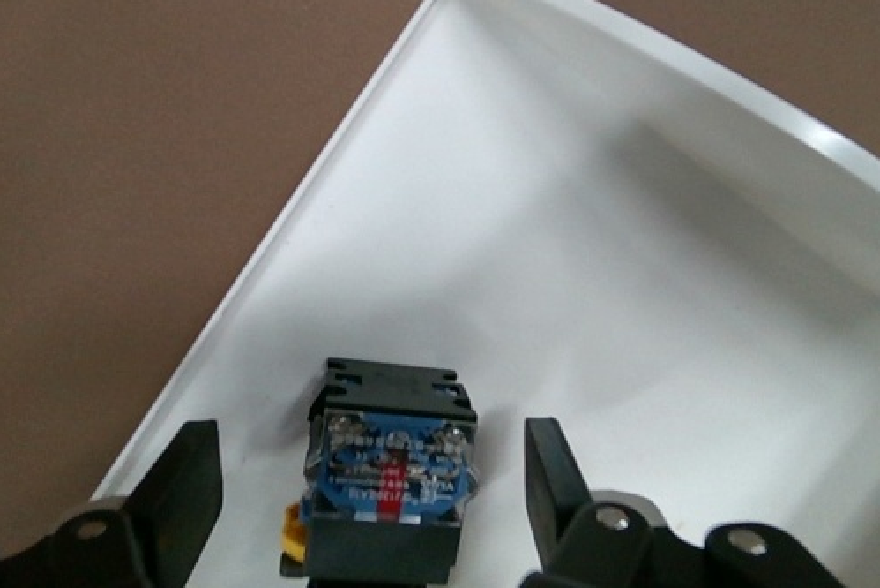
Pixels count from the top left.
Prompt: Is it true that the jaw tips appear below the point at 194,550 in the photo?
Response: No.

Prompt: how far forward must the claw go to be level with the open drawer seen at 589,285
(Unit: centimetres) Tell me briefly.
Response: 1.7cm or so.

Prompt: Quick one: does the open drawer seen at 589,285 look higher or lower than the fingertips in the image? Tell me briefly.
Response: The open drawer seen at 589,285 is higher in the image.

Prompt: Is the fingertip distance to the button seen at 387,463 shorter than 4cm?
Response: yes

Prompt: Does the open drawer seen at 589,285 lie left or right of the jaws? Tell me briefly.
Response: Looks like right.

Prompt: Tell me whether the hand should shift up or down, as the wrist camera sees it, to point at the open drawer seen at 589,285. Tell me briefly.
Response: Move up in the image.

